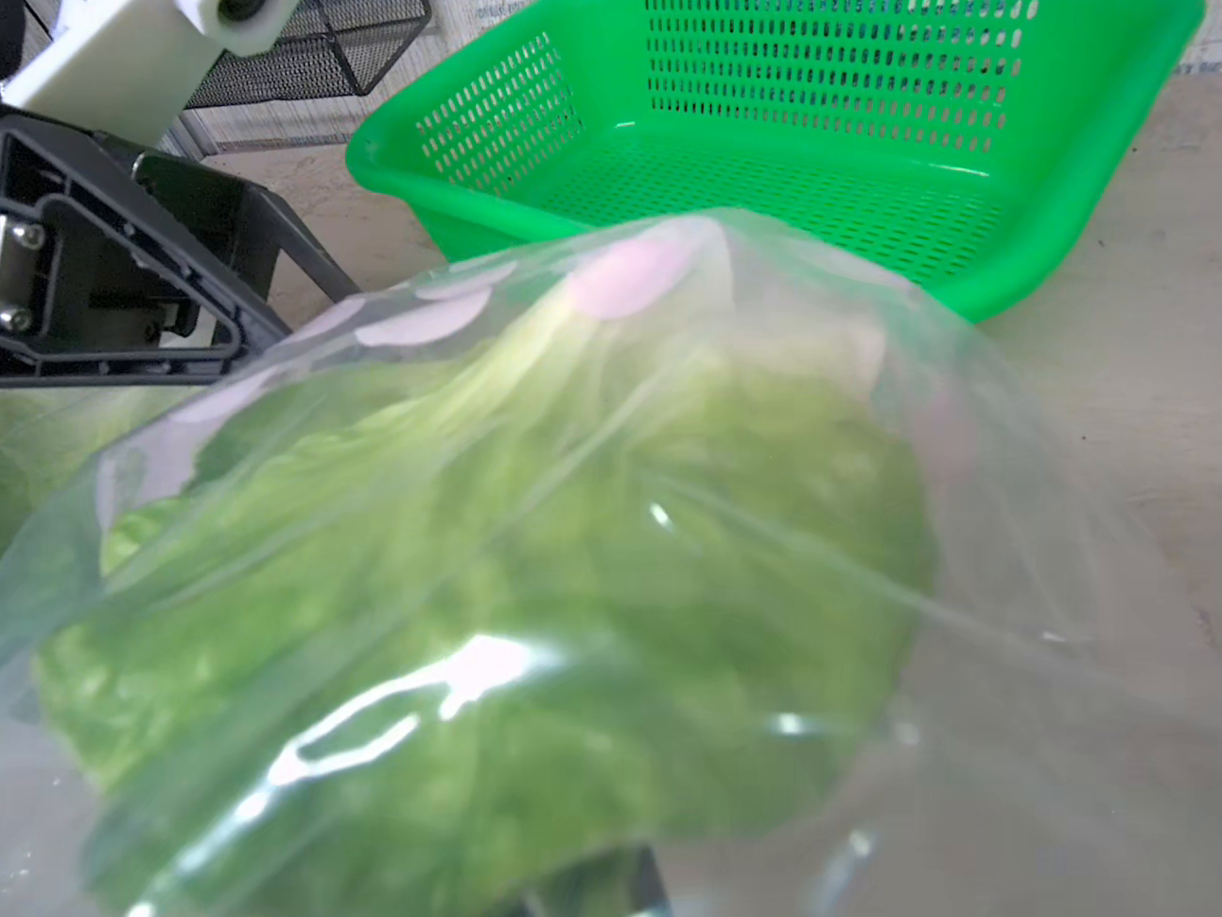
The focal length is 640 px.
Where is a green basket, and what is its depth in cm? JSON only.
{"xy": [913, 103], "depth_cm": 38.4}
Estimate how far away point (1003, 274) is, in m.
0.198
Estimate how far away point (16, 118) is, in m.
0.166
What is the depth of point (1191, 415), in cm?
25.4
